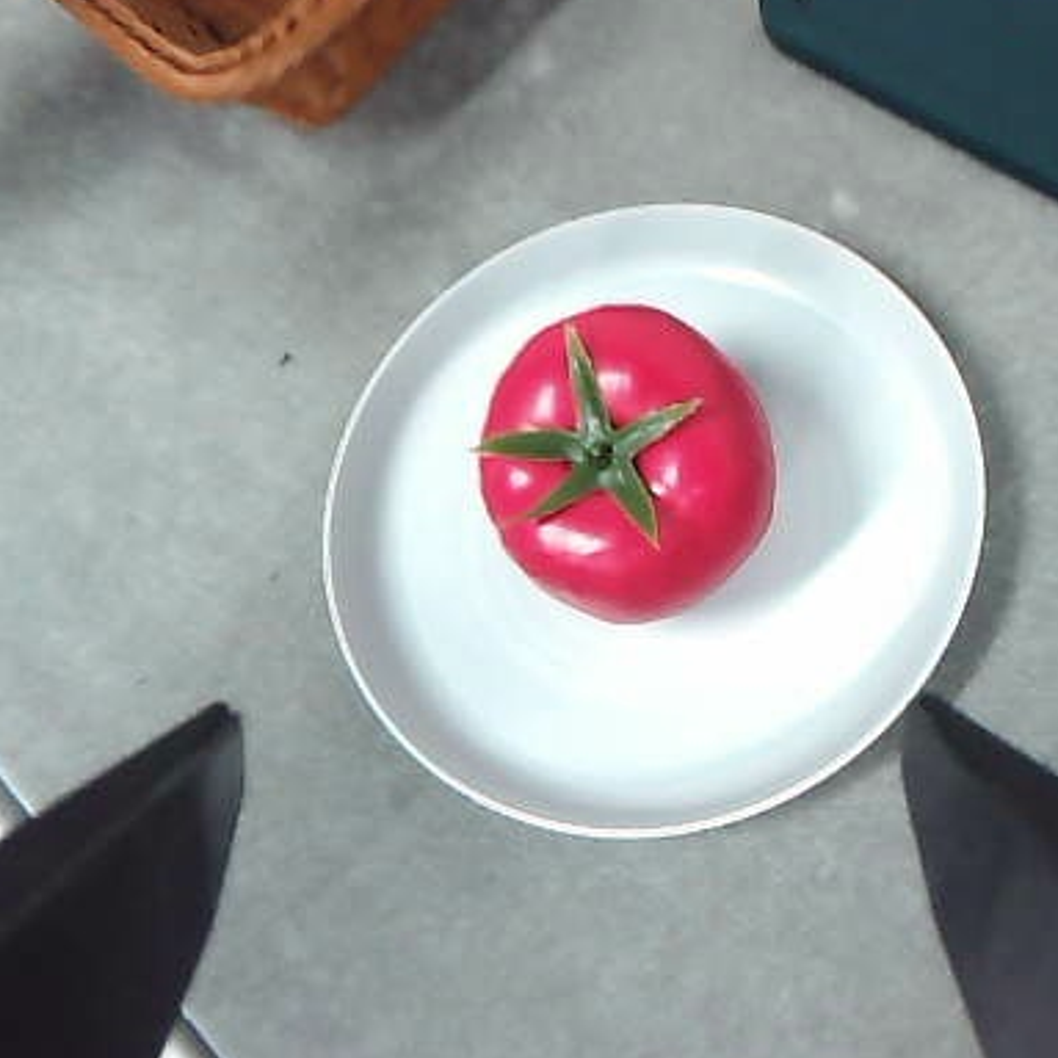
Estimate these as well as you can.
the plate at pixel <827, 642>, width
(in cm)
I'd put it at 18.4 cm.

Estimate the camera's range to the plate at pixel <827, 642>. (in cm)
32.6 cm from the camera.

